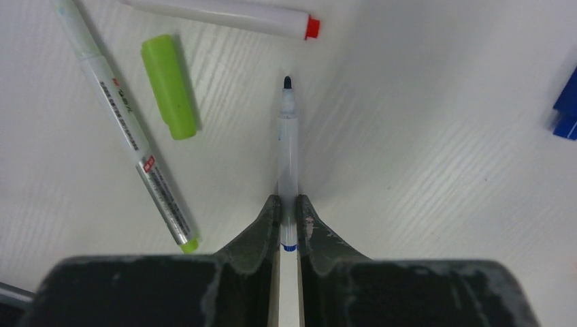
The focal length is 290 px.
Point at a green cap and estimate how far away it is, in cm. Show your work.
Position in the image: (159, 52)
Edges: (154, 38), (185, 138)
Size in the image = sqrt((185 - 154)^2 + (138 - 38)^2) = 105 px
True size ≈ 4.1 cm
Depth = focal length * true size / size in the image = 290 * 4.1 / 105 = 11.3 cm
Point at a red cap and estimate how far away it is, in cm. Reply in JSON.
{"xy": [313, 27], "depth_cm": 11.6}
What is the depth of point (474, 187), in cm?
14.9
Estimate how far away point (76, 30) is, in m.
0.112
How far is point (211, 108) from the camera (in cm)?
13.1
